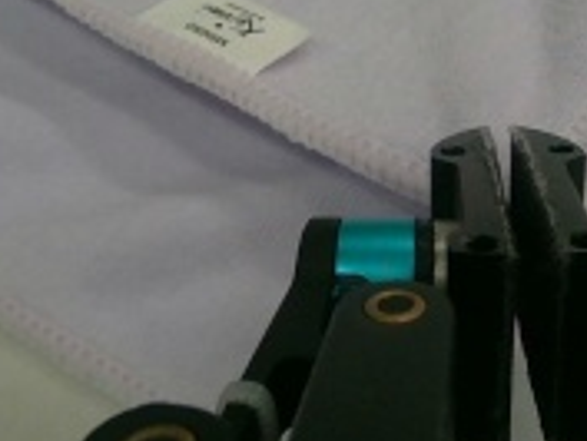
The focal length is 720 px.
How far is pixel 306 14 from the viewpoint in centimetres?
16.6

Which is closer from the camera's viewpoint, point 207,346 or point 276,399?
point 276,399

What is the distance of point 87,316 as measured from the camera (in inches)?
5.59

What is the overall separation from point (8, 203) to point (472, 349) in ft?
0.370

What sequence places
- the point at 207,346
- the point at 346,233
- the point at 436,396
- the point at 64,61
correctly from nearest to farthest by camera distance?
the point at 436,396
the point at 346,233
the point at 207,346
the point at 64,61

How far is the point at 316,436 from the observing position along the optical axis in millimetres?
54

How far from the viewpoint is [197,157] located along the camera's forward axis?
153 mm

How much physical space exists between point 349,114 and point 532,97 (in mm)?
38

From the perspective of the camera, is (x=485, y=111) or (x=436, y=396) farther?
(x=485, y=111)

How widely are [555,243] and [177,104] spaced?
4.13 inches

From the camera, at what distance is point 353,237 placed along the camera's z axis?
0.084 metres

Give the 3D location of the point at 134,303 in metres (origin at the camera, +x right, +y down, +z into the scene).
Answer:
(-0.028, 0.015, 0.141)

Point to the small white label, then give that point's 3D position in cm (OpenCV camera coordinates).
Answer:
(220, 28), at (-1.6, -4.5, 17.0)

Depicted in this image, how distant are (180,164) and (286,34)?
0.038 meters

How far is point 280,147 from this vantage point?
150mm

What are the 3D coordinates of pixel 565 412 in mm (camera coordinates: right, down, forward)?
(30, 21, 77)

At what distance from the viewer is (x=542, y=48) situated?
146 mm

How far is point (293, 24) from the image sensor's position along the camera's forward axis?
165 millimetres
